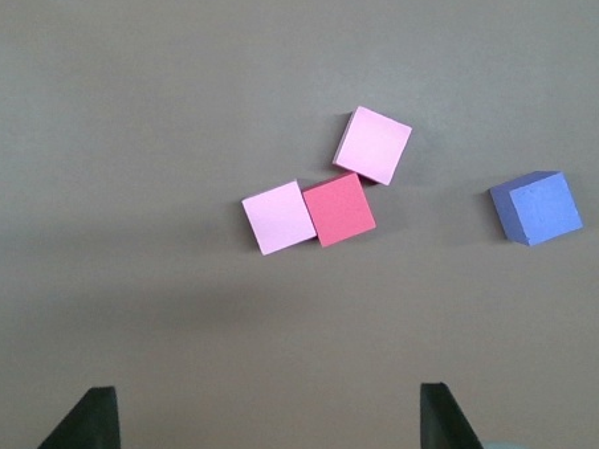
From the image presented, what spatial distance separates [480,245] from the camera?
1.909 ft

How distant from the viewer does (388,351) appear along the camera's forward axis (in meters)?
0.60

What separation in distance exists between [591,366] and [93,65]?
0.67 meters

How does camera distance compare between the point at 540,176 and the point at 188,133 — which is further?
the point at 188,133

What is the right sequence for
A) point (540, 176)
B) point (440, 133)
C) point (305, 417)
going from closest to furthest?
point (540, 176), point (440, 133), point (305, 417)

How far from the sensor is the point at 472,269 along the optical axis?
58.5 centimetres

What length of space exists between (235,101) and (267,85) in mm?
40

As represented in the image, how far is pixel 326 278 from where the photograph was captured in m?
0.59

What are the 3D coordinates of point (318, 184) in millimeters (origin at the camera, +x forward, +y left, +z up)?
(557, -21, 44)

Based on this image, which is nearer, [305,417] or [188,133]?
[188,133]

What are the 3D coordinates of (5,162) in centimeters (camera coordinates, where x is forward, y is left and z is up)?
(57.9, 33.3, 7.1)

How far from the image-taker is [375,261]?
0.59 metres

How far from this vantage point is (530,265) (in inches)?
22.99

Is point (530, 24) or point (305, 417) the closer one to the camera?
point (530, 24)

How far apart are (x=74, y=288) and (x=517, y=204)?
0.49 m

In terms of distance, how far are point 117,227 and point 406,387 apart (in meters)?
0.38

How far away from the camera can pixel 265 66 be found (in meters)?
0.56

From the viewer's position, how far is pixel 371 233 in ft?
1.91

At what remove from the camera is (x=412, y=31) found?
0.56m

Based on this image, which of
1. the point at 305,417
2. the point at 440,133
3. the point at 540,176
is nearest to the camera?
the point at 540,176

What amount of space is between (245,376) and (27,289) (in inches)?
10.71

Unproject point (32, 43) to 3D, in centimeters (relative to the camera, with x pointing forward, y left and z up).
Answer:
(56.2, 29.7, 20.2)

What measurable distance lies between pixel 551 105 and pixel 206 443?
1.825 ft
